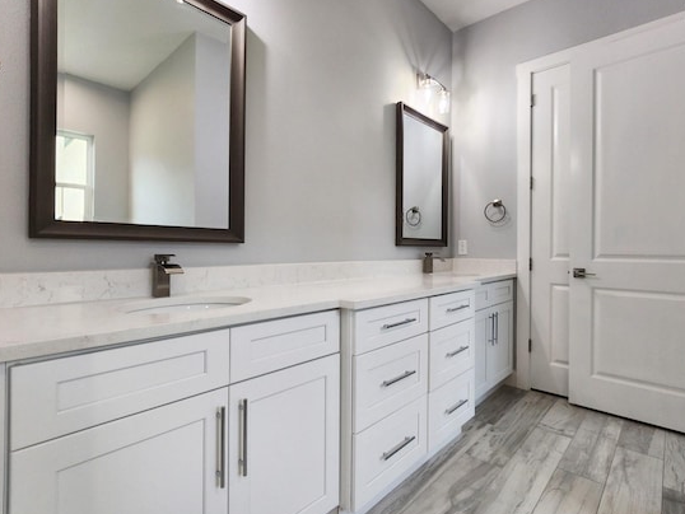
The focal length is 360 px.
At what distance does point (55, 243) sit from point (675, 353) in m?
2.95

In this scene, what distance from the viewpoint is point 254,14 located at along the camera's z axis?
162cm

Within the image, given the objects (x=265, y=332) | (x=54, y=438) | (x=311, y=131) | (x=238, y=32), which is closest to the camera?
(x=54, y=438)

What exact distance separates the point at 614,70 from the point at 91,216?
287 centimetres

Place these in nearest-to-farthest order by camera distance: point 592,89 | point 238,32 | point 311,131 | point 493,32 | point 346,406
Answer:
point 346,406 < point 238,32 < point 311,131 < point 592,89 < point 493,32

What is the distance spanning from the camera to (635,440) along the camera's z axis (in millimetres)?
1946

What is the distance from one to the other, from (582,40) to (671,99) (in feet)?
2.46

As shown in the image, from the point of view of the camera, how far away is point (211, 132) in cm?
149

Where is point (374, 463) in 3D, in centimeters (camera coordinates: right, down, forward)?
(12, 77, 138)

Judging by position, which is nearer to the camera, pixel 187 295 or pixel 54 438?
pixel 54 438

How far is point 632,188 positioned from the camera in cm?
211

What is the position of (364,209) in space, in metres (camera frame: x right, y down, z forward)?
(0.14, -0.29, 2.21)

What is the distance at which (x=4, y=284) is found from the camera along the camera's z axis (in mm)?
1059

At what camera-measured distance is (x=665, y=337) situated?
2.04 m

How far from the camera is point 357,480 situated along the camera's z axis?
1304 millimetres

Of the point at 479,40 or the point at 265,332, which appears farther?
the point at 479,40

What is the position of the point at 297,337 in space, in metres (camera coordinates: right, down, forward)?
(-0.14, 0.25, 1.16)

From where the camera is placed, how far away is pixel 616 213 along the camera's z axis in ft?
7.10

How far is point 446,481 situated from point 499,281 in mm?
1368

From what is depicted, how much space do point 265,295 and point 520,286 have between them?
80.7 inches

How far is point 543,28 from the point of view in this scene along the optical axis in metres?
2.55

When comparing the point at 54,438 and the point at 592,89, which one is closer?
the point at 54,438

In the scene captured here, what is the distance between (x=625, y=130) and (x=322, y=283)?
2.04 meters
